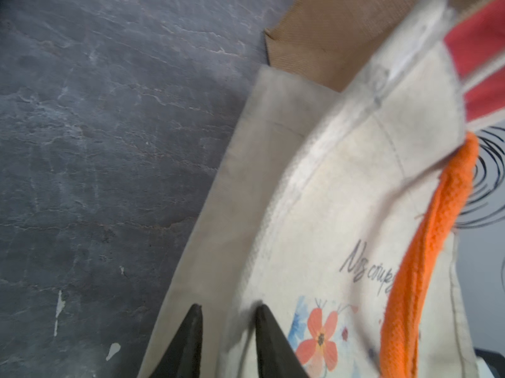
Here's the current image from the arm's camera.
how much do we translate the arm in the plane perpendicular to the gripper's axis to target the orange strap Approximately 108 millimetres to the right and 32 millimetres down.
how far ahead along the gripper direction is the orange strap The orange strap is 19 millimetres ahead.
